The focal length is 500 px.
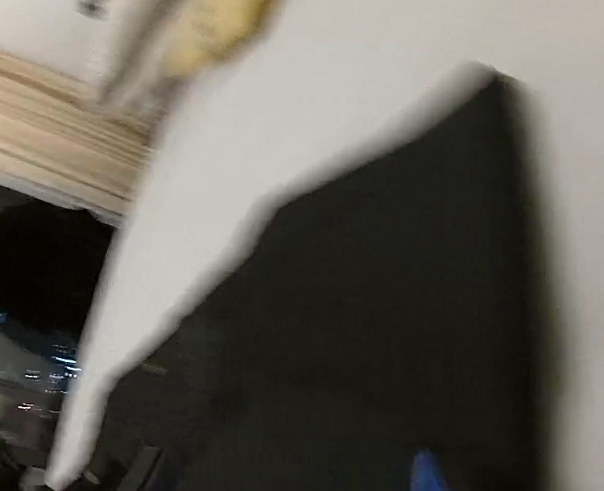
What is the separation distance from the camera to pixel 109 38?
1483 mm

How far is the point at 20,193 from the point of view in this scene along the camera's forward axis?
2.16 m

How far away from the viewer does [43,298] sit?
190.4 cm

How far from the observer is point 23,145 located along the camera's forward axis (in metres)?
2.08

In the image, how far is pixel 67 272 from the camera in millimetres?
1914

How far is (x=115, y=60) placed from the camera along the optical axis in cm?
154.0

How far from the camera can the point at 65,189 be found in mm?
2163

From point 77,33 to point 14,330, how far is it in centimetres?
146.1

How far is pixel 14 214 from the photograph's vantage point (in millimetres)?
1826

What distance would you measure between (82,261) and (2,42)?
133.1 centimetres

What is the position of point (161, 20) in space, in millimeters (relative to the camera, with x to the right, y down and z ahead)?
(-443, -741, 1436)

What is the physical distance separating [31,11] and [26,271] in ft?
4.22

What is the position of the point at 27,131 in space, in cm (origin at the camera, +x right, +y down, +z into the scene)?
(-132.5, -60.0, 210.7)

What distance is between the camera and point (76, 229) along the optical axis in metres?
1.96

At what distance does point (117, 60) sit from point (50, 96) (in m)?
0.94

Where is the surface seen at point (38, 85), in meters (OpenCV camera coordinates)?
(-1.336, -0.868, 2.192)
